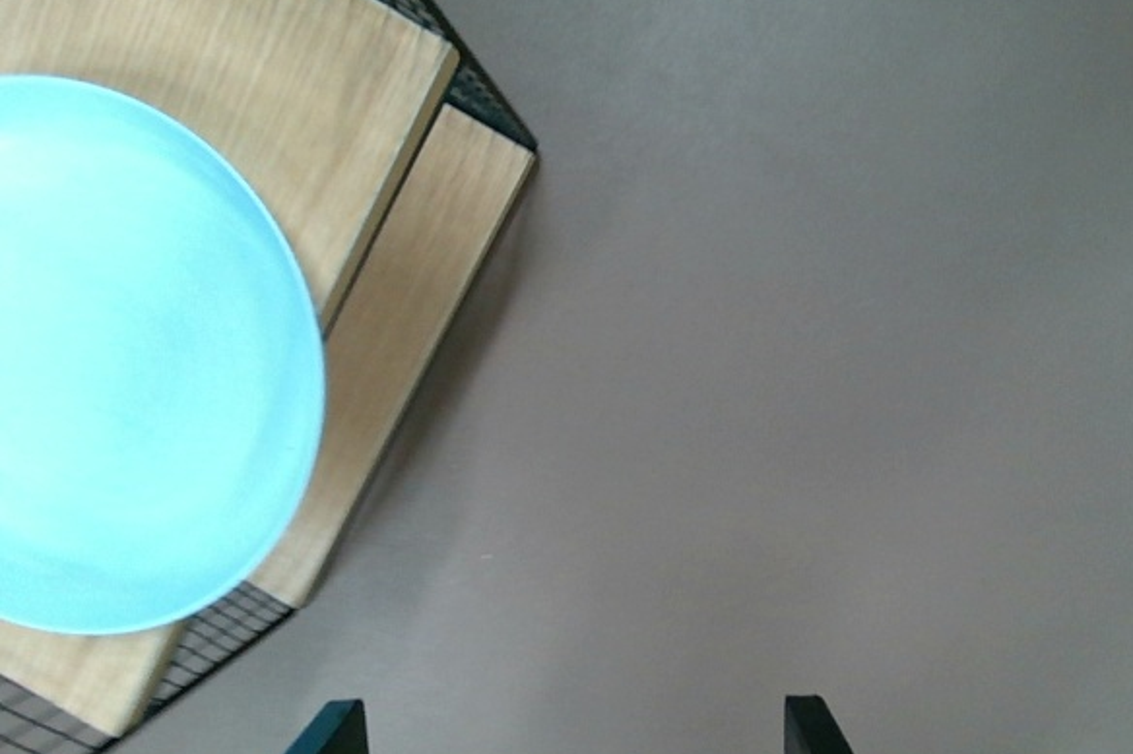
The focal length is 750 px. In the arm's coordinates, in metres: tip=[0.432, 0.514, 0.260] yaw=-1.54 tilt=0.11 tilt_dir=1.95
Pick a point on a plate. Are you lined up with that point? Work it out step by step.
Plate: pixel (136, 363)
Spot straight below the gripper: (649, 475)
Gap right in the picture ≈ -0.171 m
Gap up in the picture ≈ 0.073 m
Picture right, in the arm's axes = (cos(yaw), sin(yaw)) = (cos(-1.54), sin(-1.54)) = (0.031, -1.000)
Picture up, in the arm's axes = (-sin(yaw), cos(yaw)) = (1.000, 0.031)
Move = gap right × picture right + gap up × picture up = -0.171 × (0.031, -1.000) + 0.073 × (1.000, 0.031) = (0.068, 0.173) m
New position = tip + move = (0.432, 0.514) + (0.068, 0.173) = (0.500, 0.687) m
Distance to move = √(0.068² + 0.173²) = 0.186 m
Lined up (within 0.02 m)? 0.186 ≥ 0.02, so no
